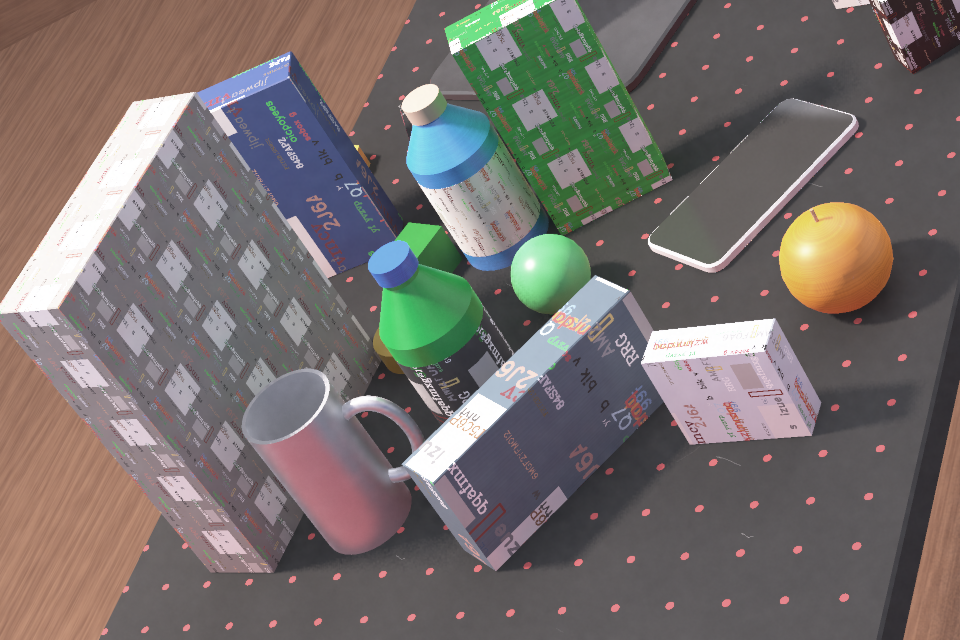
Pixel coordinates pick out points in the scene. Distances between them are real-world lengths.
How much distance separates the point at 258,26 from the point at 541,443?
2629 millimetres

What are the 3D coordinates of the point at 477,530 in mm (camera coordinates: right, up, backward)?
(-2, -133, -1398)

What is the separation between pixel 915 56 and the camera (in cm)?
157.5

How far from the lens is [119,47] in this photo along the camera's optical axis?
4133mm

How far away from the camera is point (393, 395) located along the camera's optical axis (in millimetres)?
1600

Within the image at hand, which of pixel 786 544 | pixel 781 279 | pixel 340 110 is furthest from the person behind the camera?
pixel 340 110

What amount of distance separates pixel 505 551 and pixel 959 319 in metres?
0.32

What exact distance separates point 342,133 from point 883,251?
47.4cm

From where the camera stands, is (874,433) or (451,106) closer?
(874,433)

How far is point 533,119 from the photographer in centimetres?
157.8

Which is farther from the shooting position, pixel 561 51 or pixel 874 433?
pixel 561 51

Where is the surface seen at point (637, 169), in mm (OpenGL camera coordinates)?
(115, 110, -1616)

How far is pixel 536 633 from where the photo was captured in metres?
1.36

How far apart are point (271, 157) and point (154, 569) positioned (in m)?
0.32

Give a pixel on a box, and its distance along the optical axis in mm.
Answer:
(558, 107), 1576 mm

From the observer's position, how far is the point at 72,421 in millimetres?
3303

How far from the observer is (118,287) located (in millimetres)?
1412

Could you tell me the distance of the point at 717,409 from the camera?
4.531 feet
